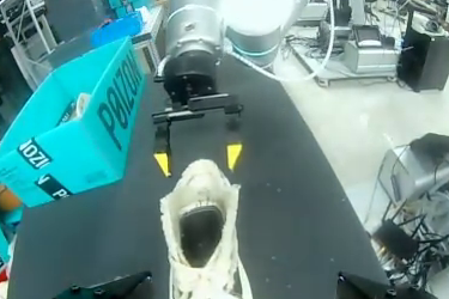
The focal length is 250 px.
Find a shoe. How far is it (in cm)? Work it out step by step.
Position in the image: (204, 269)
Edges: (169, 263), (238, 254)
Size in the image = √((238 - 169)² + (263 - 254)²) = 70 px
Physical size ≈ 7.2 cm
Distance from the camera = focal length · physical size / size in the image = 250 · 7.2 / 70 = 25.7 cm
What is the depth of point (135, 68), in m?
0.590
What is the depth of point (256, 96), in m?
0.544
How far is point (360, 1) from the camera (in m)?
1.494
